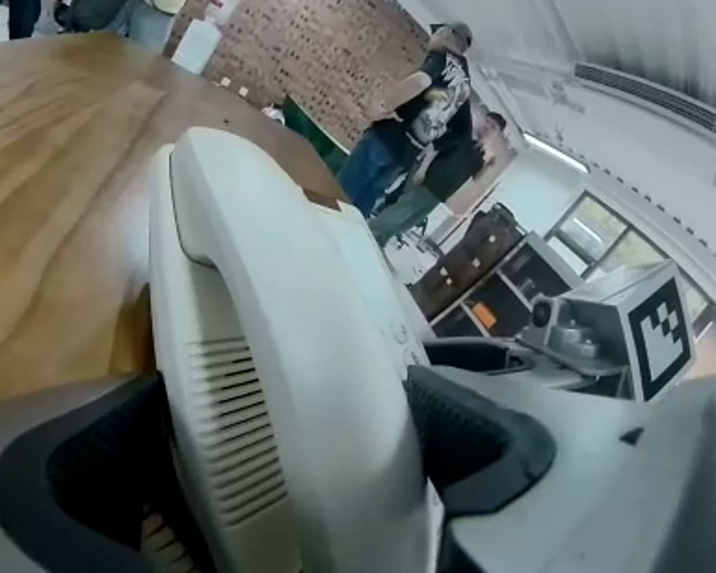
<question>Find the distance between the surface at (145, 320) and the camera. In feet, please. Format: JSON</question>
<answer>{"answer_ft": 0.4}</answer>
<question>Find the distance between the surface at (504, 92) and the camera. In feet, please. Format: JSON</question>
<answer>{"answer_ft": 10.0}</answer>
<question>Find the distance between the surface at (363, 105) and the camera. In feet, please. Format: JSON</question>
<answer>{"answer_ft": 9.5}</answer>
<question>Find the distance between the surface at (503, 166) and the camera. In feet, please. Format: JSON</question>
<answer>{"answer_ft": 13.7}</answer>
<question>Find the distance between the surface at (132, 239) and the camera. In feet, please. Format: JSON</question>
<answer>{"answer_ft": 0.4}</answer>
<question>Find the distance between the surface at (328, 13) and the camera. In feet, please. Format: JSON</question>
<answer>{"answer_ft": 6.7}</answer>
